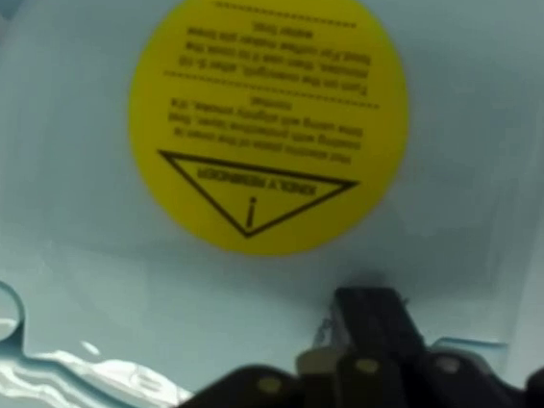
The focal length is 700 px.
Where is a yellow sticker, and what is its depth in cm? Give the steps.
Pixel: (270, 114)
Edges: (127, 113), (408, 113)
Size in the image = 408 − 127 = 281 px
Real size ≈ 6.5 cm
Depth = focal length × real size ÷ size in the image = 700 × 6.5 ÷ 281 = 16.2 cm
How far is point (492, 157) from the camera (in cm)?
16.5
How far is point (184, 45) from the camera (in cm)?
15.9
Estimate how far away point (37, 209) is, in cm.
16.8
